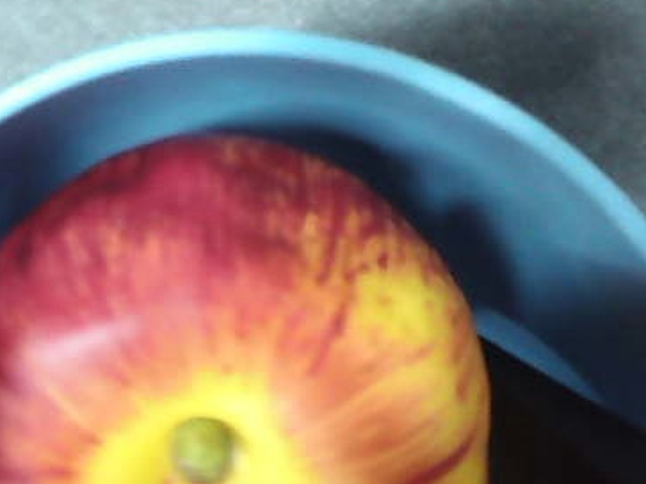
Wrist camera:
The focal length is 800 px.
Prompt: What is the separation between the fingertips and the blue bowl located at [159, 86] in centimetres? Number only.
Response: 4.5

